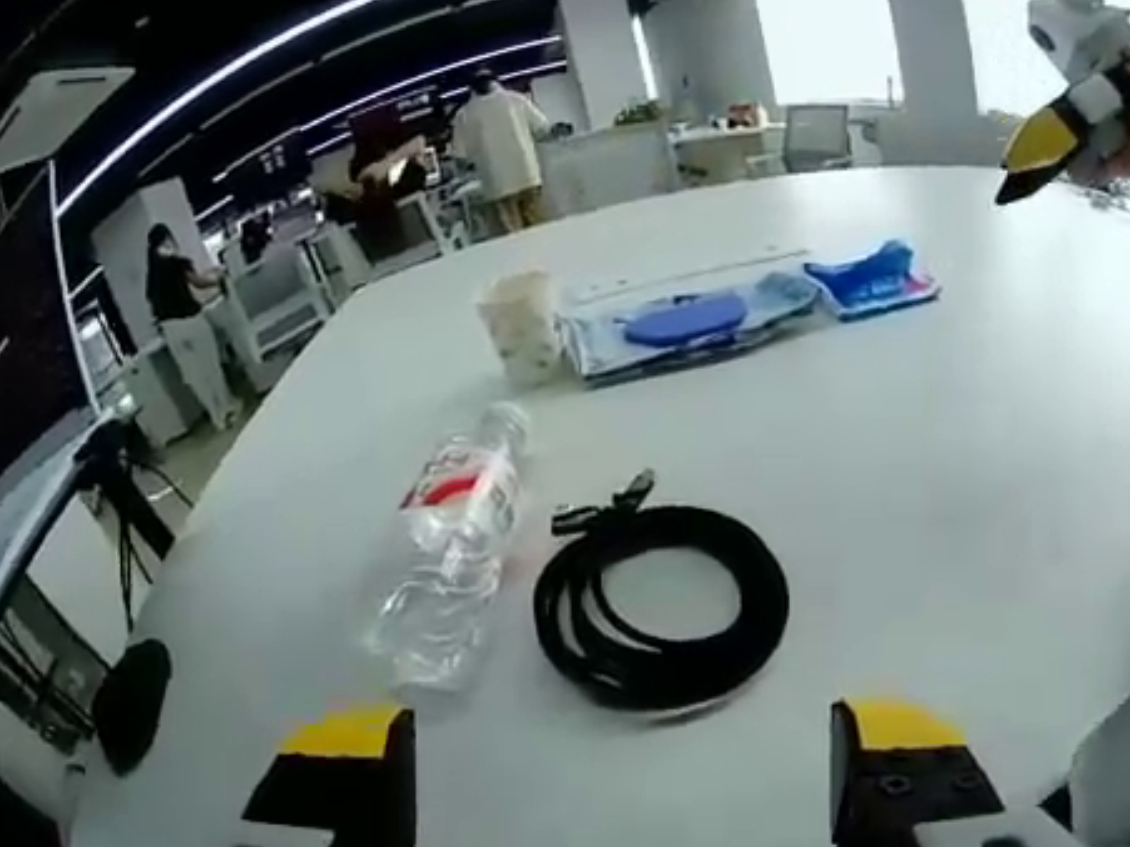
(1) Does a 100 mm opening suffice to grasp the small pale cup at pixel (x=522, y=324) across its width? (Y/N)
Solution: Y
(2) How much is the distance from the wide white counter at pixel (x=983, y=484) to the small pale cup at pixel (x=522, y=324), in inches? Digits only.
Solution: 12.9
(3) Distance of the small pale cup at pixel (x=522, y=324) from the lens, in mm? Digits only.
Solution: 382
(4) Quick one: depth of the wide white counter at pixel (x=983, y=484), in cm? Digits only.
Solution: 23.7
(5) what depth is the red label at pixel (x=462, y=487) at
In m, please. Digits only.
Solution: 0.241
